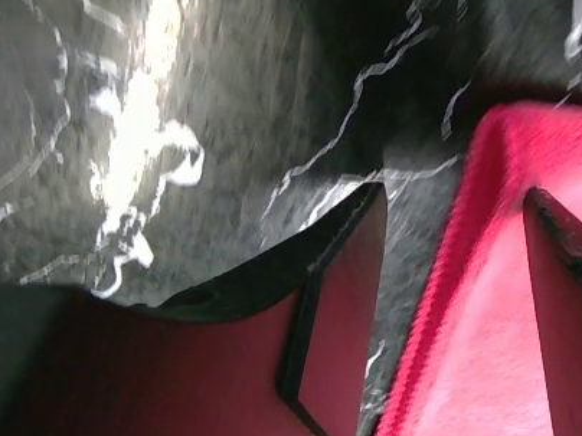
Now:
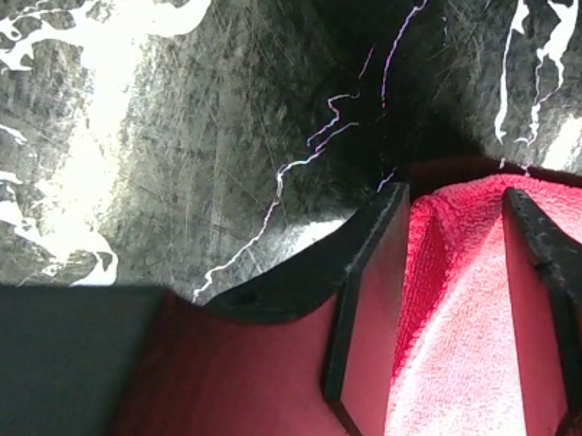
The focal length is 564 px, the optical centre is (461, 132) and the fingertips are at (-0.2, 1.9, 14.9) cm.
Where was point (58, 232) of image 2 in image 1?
[153, 124]
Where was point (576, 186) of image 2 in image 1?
out of view
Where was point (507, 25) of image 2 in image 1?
out of view
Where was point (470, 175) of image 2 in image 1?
[540, 94]
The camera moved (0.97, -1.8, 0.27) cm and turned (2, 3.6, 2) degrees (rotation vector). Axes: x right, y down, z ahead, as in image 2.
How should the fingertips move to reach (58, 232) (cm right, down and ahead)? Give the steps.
In image 1: (153, 124)
Lens distortion: small
Without the rotation = (153, 124) rotated by (-2, -3.6, -2) degrees = (105, 156)
Disparity in y = 156 - 232 = -76 px
Pixels from centre = 156 - 132 = 24 px
Depth = (focal length × move down - pixels from centre × move ahead) / disparity = (564 × (-1.8) - 24 × 0.27) / (-76) = (-1015.2 - 6.48) / (-76) = -1021.68 / (-76) = 13.4 cm
Right of the camera ≈ -9.8 cm
Down from the camera ≈ 2.5 cm
Offset = (right, down, depth) - fingertips = (-9.8, 2.5, 13.4) - (-0.2, 1.9, 14.9) = (-9.6, 0.6, -1.5) cm
If I closed now, would that point be between the fingertips? no
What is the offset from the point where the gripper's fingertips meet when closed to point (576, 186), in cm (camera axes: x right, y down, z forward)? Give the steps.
In image 1: out of view, so can't triangulate
Depth ≈ 16.7 cm
Right of the camera = (x - centre x) × depth / focal length = (576 - 461) × 16.7 / 564 = 3.4 cm
Down from the camera = (y - centre y) × depth / focal length = (186 - 132) × 16.7 / 564 = 1.6 cm
Offset = (right, down, depth) - fingertips = (3.4, 1.6, 16.7) - (-0.2, 1.9, 14.9) = (3.6, -0.3, 1.8) cm
If I closed now, would that point be between the fingertips? maybe
